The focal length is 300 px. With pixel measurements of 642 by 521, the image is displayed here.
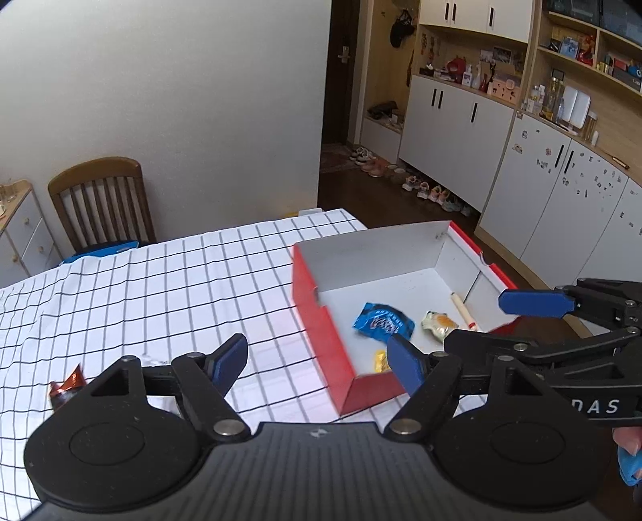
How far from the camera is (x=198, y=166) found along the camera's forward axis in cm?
101.0

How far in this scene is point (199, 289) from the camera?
0.428m

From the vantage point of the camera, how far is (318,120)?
109.6 cm

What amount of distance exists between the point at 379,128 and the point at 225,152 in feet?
5.936

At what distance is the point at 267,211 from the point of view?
50.23 inches

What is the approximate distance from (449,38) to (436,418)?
256.1 cm

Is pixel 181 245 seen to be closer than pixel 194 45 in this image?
Yes

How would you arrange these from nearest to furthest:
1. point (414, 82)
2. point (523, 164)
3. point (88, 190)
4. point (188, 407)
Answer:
point (188, 407) → point (88, 190) → point (523, 164) → point (414, 82)

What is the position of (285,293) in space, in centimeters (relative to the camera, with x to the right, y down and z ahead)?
(-4.7, 3.8, 43.4)

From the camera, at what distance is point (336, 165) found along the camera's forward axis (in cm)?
245.1

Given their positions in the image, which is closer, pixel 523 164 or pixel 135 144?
pixel 135 144

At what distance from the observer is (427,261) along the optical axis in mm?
477

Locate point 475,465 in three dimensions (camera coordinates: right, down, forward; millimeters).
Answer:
(31, 39, 44)

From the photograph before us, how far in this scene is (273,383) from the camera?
1.073ft

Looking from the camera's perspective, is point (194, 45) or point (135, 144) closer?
point (194, 45)

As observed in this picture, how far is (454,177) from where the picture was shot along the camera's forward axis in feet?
6.013

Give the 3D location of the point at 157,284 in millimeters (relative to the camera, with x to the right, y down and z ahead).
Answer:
(-253, 27, 426)

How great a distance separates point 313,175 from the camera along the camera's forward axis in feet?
4.128

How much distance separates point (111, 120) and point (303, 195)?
861mm

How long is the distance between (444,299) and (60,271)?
684 millimetres

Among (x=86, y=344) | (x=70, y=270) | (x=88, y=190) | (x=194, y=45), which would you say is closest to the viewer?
(x=86, y=344)

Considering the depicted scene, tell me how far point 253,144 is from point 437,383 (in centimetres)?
112.8

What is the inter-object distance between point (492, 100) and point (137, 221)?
6.253ft
